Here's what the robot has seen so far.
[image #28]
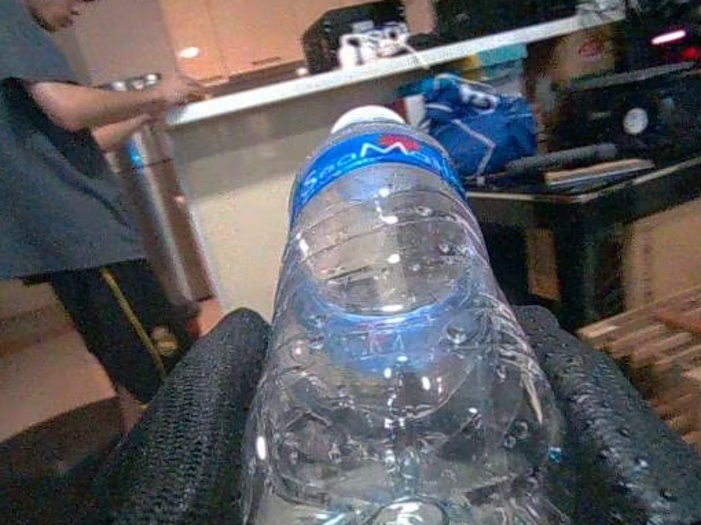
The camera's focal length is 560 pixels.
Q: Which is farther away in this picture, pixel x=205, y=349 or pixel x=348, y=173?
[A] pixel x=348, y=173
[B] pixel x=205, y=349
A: A
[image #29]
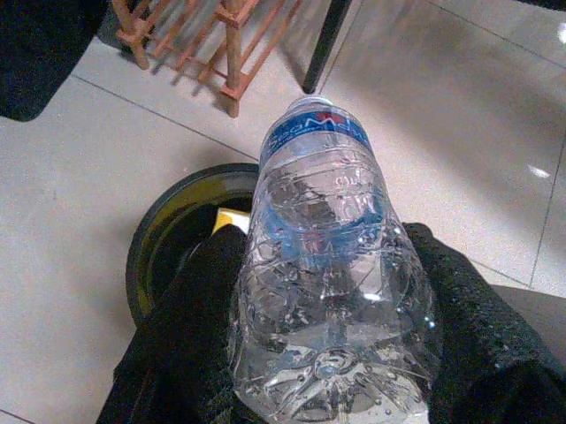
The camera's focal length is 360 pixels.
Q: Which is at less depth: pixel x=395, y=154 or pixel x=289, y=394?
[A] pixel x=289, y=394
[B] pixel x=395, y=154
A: A
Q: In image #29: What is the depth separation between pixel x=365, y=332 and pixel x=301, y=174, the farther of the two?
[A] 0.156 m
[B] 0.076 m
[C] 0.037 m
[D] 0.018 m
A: C
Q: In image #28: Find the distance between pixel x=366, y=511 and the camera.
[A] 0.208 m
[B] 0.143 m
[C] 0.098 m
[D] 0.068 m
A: D
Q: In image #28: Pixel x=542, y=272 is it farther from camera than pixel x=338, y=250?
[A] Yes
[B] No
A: A
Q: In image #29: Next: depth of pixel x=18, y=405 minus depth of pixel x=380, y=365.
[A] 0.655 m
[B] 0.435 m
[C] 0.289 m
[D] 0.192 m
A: B
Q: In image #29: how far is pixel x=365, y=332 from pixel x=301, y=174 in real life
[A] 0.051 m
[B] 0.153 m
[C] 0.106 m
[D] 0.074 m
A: A
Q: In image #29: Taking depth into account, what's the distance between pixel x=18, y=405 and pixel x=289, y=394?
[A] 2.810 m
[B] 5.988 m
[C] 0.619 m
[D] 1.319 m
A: C
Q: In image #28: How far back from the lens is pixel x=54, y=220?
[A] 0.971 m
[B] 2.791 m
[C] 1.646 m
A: A
